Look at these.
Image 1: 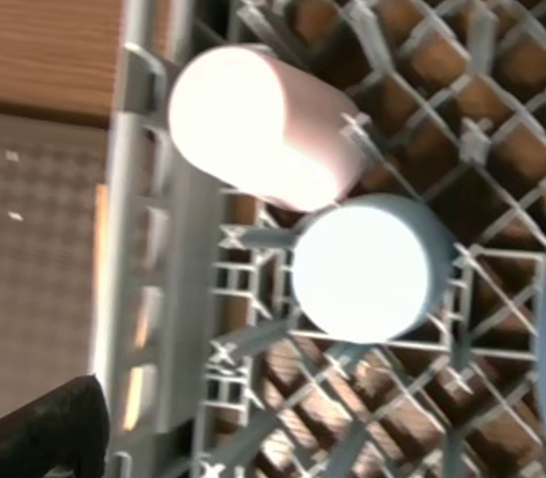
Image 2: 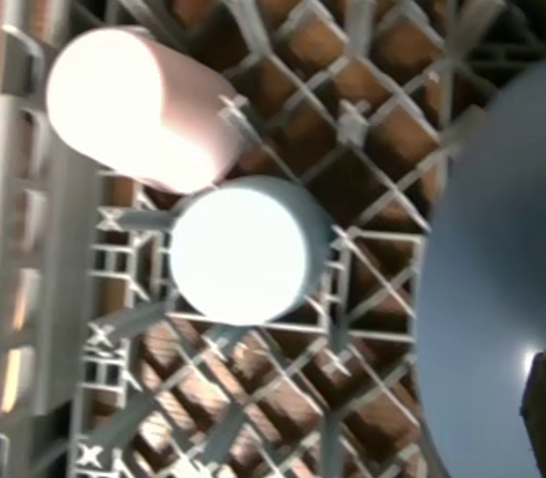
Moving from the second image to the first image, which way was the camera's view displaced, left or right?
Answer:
left
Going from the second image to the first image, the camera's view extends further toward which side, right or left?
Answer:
left
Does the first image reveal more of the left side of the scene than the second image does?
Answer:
yes
